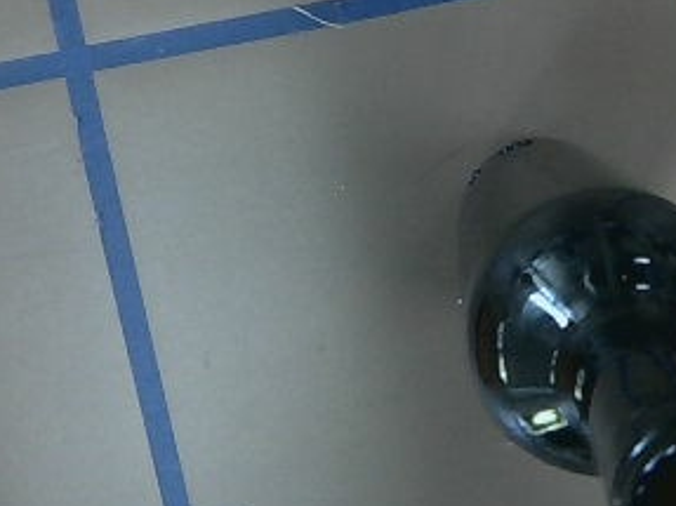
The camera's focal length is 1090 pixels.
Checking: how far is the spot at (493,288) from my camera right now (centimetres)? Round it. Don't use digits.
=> twenty-seven centimetres
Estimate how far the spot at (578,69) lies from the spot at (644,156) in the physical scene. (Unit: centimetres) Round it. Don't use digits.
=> four centimetres
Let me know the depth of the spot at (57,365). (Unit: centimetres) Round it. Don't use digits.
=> forty-four centimetres
